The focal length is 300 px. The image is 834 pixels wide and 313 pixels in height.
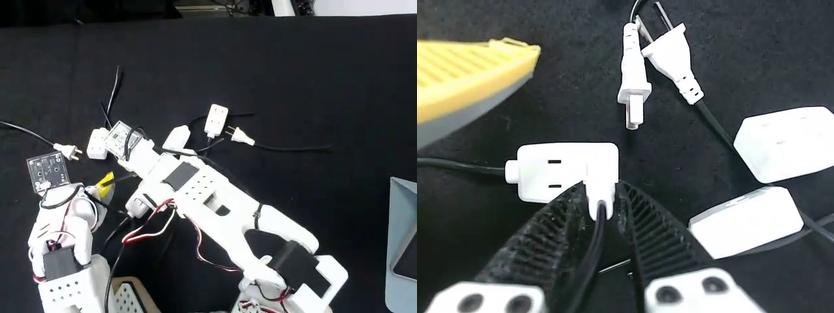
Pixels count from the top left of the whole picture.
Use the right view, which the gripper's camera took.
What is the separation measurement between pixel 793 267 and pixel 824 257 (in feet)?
0.062

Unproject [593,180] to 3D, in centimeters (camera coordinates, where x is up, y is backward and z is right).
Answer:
(-1.3, -13.0, -1.2)

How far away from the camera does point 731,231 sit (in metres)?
0.138

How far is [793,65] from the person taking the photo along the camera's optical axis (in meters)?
0.161

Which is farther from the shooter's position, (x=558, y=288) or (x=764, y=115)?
(x=764, y=115)

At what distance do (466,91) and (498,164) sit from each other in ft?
0.315

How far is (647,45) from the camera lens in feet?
0.513

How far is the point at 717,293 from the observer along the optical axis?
0.244 ft

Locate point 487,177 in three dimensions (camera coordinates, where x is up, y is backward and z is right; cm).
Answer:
(-1.3, -15.8, -7.1)

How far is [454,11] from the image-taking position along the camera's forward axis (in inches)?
5.98

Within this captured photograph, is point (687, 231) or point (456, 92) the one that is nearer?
point (456, 92)

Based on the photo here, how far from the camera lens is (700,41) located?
0.158m

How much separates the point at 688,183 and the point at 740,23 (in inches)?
3.53

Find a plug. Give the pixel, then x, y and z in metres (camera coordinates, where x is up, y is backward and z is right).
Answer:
(601, 185), at (-0.015, -0.129, -0.009)

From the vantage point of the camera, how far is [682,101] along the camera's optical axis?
6.31 inches

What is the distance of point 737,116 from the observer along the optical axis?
0.532 feet

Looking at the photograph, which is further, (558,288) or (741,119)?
(741,119)

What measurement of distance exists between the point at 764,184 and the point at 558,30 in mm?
139
